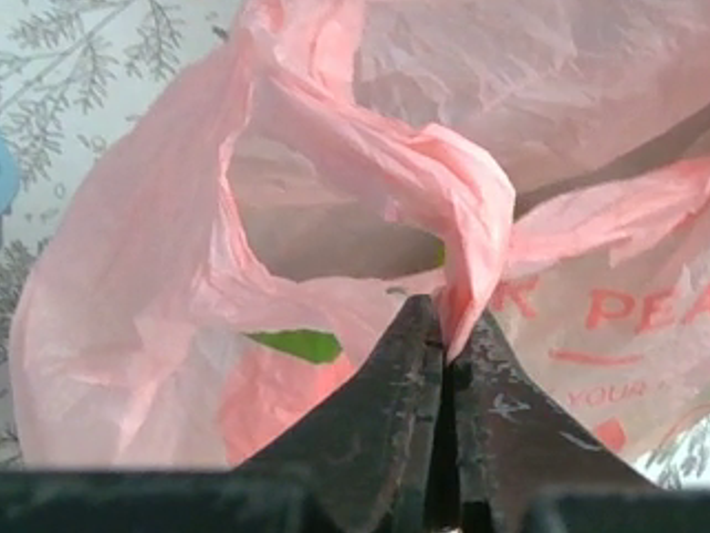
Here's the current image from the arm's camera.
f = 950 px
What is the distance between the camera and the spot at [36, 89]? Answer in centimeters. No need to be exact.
Approximately 47 cm

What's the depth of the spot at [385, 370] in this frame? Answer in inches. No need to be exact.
Approximately 4 in

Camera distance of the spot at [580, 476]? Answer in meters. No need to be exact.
Approximately 0.08 m

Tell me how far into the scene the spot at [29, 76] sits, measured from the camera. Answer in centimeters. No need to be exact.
Approximately 47 cm

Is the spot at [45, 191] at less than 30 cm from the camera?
No

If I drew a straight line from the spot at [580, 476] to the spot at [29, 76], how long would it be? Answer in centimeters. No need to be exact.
Approximately 44 cm

